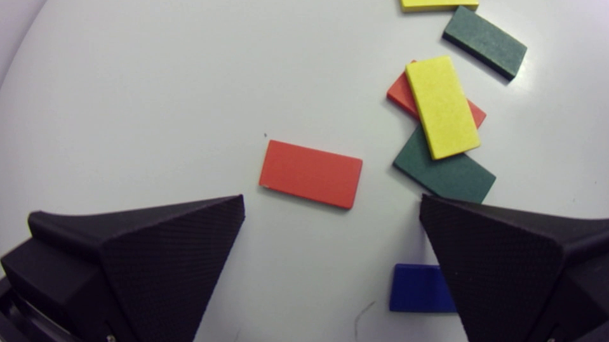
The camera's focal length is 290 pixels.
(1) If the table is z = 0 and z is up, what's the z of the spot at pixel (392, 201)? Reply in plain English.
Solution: It's 0.0 cm up.
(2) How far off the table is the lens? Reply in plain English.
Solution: It's 12.3 cm up.
